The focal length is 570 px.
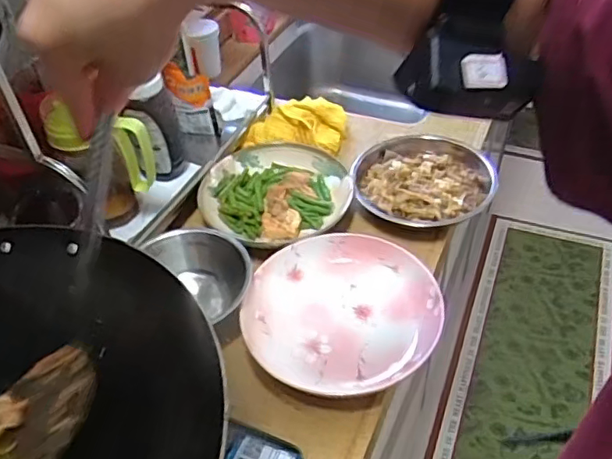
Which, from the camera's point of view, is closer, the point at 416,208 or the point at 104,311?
the point at 104,311

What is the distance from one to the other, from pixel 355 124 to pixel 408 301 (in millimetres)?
352

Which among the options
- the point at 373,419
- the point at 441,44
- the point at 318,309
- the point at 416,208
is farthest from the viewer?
the point at 416,208

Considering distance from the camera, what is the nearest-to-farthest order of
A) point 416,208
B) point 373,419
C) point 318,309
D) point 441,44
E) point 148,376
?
point 441,44
point 148,376
point 373,419
point 318,309
point 416,208

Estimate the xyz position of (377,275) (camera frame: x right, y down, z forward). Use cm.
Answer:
(8.2, 5.3, 66.0)

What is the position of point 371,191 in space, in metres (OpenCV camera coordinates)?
(0.086, -0.050, 0.753)

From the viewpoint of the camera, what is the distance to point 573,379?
1.411 meters

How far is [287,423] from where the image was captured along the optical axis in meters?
0.554

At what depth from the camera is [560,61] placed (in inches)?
10.59

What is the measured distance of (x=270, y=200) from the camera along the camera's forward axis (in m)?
0.730

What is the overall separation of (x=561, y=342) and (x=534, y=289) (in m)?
0.187

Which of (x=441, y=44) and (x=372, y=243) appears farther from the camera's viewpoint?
(x=372, y=243)

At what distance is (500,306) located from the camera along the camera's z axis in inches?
62.30

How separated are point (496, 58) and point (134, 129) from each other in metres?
0.450

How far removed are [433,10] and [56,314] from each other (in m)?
0.479

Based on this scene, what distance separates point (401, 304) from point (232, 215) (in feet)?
0.807

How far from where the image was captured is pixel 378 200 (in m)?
0.740

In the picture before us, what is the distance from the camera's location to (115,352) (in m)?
0.505

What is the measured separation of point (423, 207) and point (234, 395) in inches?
12.92

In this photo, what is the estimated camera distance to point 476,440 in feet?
4.343

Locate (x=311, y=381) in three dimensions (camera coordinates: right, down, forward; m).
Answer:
(0.005, 0.150, 0.566)

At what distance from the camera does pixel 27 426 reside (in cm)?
44.5
